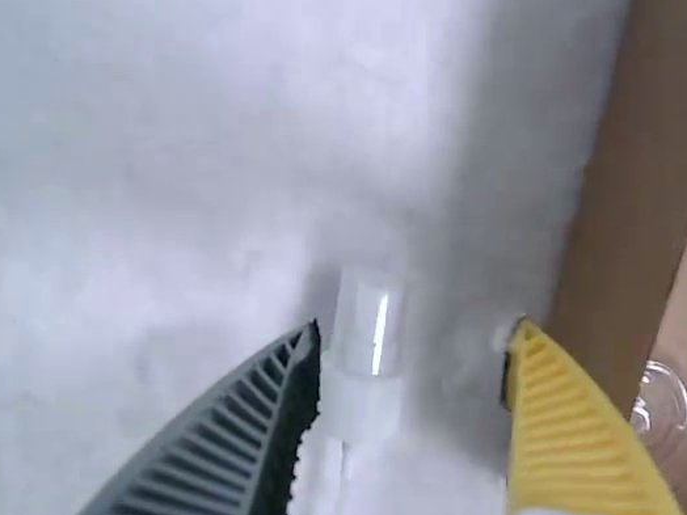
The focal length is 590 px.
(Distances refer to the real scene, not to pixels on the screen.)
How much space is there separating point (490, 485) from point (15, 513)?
0.143m

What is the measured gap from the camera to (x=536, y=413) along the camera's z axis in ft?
0.337

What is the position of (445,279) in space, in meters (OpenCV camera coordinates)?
(0.028, 0.006, 0.162)

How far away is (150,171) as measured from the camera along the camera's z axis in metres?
0.151

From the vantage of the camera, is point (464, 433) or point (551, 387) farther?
point (464, 433)

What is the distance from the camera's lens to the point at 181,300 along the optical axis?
6.39 inches

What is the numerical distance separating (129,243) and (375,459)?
9.3 centimetres

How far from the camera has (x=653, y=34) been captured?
12.8 cm

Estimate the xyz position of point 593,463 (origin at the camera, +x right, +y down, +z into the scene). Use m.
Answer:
(0.038, 0.031, 0.091)

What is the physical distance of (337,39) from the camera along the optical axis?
0.144 metres

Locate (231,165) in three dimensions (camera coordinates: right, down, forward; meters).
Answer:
(-0.028, -0.023, 0.151)

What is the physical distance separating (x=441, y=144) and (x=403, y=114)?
13 mm

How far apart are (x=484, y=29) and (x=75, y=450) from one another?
6.38 inches

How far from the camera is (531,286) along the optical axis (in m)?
0.162

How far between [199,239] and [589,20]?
0.111m

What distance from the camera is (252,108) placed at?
14.7cm

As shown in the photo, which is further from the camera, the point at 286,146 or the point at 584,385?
the point at 286,146

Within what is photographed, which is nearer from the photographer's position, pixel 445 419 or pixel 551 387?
pixel 551 387

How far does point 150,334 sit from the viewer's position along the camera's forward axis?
0.166 meters

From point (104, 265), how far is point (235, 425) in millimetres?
79

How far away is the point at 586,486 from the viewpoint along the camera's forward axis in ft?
0.284
